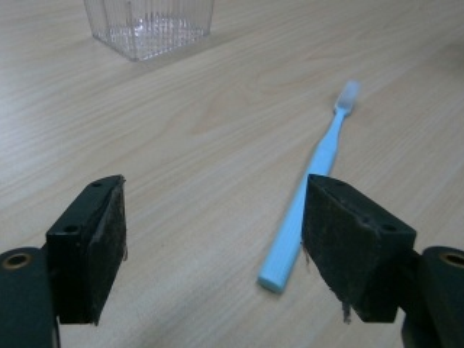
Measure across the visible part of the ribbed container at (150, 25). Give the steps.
Real span ~ 12.2 cm
Opposite edges: (90, 30), (209, 30)
Span in the image = 209 - 90 = 119 px
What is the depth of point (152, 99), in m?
0.259
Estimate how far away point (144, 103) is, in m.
0.254
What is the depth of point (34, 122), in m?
0.229
